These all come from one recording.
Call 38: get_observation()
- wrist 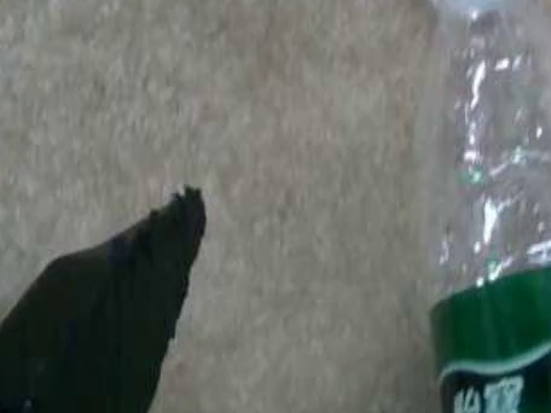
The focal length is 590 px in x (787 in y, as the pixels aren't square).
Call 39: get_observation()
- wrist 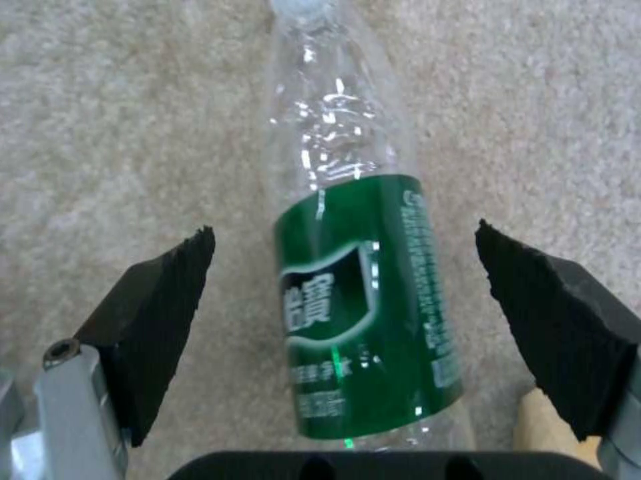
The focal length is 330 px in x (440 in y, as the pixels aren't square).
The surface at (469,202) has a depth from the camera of 0.147m.
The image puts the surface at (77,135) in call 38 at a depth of 0.233m.
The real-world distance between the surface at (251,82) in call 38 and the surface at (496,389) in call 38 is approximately 0.123m.
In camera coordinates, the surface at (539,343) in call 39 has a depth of 0.093m.
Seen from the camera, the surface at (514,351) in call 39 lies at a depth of 0.141m.
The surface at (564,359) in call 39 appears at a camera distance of 0.084m.
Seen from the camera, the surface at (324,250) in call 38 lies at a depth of 0.202m.
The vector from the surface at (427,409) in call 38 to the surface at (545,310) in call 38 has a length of 0.068m.
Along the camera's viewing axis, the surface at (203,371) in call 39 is 0.148m out.
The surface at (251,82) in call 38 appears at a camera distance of 0.217m.
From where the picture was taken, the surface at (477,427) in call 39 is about 0.138m away.
